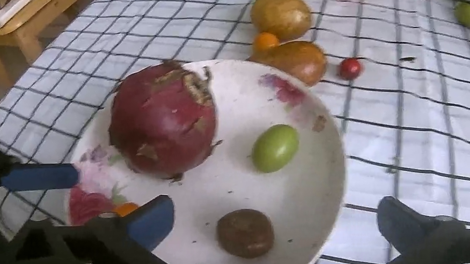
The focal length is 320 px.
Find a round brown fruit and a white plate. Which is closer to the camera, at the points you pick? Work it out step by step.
Round brown fruit: at (244, 231), depth ≈ 17.5 cm
White plate: at (300, 197), depth ≈ 20.5 cm
Compare the depths: 17.5 < 20.5
Closer: round brown fruit
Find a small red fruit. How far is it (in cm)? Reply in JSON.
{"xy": [349, 67], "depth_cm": 27.7}
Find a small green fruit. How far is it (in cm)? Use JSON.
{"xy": [467, 14], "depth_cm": 33.5}
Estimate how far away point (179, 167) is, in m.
0.198
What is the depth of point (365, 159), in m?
0.233
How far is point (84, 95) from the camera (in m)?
0.295
